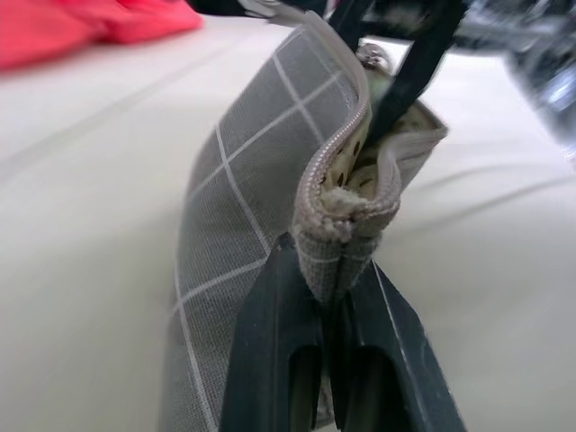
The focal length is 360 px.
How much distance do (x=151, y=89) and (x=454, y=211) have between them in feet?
0.936

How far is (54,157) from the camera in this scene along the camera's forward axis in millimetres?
239

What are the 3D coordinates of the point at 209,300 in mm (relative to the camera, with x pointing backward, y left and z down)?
(-99, 21, 23)

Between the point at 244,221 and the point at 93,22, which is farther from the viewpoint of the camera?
the point at 93,22

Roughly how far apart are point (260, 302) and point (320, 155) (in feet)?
0.105

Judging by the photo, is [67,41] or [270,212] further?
[67,41]

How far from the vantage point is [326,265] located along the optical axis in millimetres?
62

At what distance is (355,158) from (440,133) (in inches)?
2.20

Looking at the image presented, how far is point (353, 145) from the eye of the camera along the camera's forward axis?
80 mm

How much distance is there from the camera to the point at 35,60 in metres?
0.380

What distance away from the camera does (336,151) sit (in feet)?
0.245

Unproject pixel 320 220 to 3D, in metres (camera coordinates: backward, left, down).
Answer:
(-0.058, -0.006, 0.000)

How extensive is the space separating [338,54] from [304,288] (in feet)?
0.294

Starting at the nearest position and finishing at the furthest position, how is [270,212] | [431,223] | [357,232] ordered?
[357,232]
[270,212]
[431,223]

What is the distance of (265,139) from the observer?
0.125 meters

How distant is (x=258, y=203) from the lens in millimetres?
113

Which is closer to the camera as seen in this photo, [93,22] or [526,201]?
[526,201]

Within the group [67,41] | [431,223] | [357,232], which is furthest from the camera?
[67,41]

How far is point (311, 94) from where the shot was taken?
0.406ft

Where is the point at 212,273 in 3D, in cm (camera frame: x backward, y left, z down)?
(-10.4, 2.1, 1.6)

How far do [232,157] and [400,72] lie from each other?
0.226ft

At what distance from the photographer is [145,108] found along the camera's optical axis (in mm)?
305
